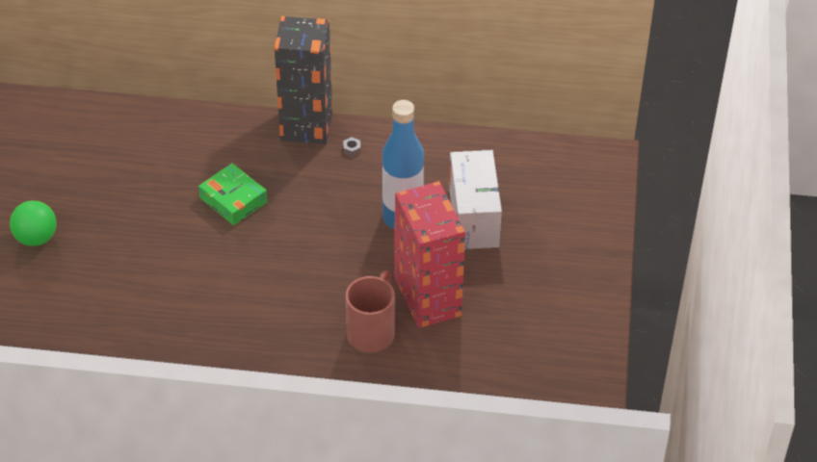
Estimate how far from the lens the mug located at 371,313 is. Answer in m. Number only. 2.52
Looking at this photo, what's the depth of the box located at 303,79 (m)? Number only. 2.75
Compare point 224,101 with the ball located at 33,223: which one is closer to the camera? ball located at 33,223
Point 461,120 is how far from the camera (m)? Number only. 3.31
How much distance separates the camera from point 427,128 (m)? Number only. 2.88
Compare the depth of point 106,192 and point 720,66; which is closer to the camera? point 106,192
